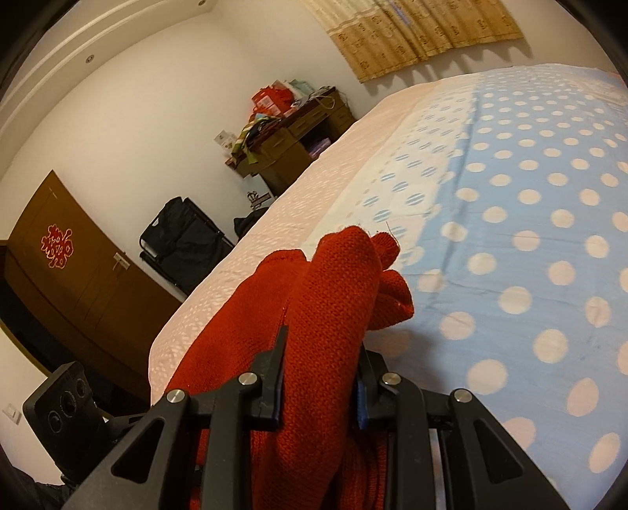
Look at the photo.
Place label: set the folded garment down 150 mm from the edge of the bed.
Not the pixel distance, the real one: how far is the spot at pixel (345, 251) from the spot at pixel (443, 151)? Roughly is fine. Reply in plain English.
Around 15 inches.
Given the black bag at (184, 239) and the spot at pixel (420, 219), return the one closer to the camera. Reply in plain English.
Pretty sure it's the spot at pixel (420, 219).
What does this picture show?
A black gripper holds a red knitted garment in a bedroom, beside a bed with a polka-dot cover, with a desk, a black bag and a door in the background.
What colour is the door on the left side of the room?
Brown
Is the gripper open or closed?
Closed on something
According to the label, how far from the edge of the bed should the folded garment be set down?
150 mm
Checking: how far is the brown wooden desk at (290, 149) from the black bag at (184, 239)? Roughly is fine. Reply in plain English.
Close to 42 inches.
What distance separates the brown wooden desk at (290, 149) from the camera? Roughly is fine. Reply in plain English.
That's 67 inches.
